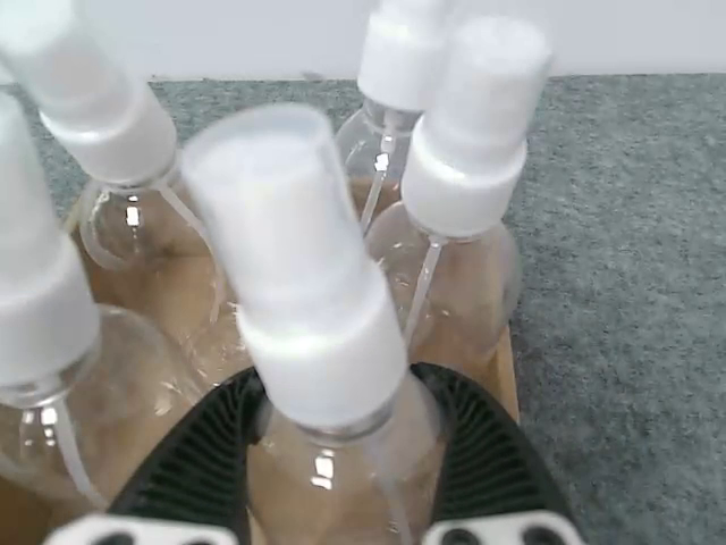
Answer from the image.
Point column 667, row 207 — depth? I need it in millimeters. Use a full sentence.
The camera is separated from point column 667, row 207 by 256 mm.
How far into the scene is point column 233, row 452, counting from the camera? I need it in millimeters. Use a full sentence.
Measured from the camera, point column 233, row 452 is 99 mm away.
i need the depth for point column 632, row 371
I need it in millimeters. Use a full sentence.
As far as I can tell, point column 632, row 371 is 204 mm from the camera.
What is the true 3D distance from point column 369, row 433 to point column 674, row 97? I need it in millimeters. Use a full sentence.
The distance from point column 369, row 433 to point column 674, row 97 is 309 mm.
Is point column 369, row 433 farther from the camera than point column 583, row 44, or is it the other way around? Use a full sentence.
Between point column 583, row 44 and point column 369, row 433, the one that lies farther from the camera is point column 583, row 44.
